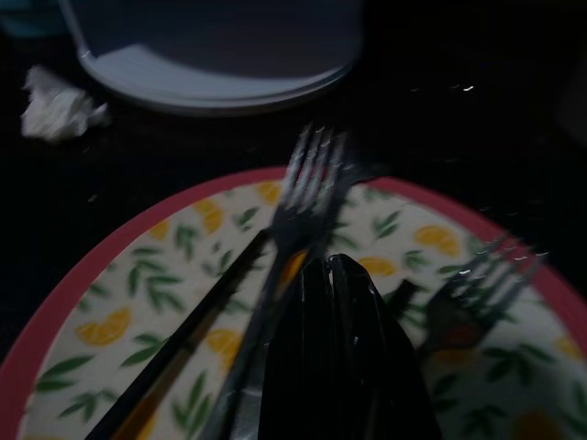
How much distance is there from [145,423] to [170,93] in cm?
20.4

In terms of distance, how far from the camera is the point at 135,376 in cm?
13.2

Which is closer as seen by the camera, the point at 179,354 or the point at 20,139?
the point at 179,354

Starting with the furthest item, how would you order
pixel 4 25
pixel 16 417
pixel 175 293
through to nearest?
pixel 4 25
pixel 175 293
pixel 16 417

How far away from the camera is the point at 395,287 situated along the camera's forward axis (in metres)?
0.156

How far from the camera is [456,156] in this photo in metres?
0.228

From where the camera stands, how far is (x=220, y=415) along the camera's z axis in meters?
0.123

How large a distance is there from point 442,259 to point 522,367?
5.0 centimetres

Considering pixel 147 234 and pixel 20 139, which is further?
pixel 20 139

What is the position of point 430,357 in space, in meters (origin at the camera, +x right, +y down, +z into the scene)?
(0.050, 0.053, 0.138)

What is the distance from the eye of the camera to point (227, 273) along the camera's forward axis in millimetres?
156

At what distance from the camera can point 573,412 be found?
12.4 centimetres

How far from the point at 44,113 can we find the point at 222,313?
0.590ft

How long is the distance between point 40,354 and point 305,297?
10.4 centimetres

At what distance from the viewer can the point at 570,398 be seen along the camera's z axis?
12.6 cm

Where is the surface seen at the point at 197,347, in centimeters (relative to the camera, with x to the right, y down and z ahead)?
(-3.7, 5.0, 13.9)

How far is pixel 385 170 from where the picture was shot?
0.210 m

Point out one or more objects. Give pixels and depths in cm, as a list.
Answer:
- fork (308, 183): 19.0 cm
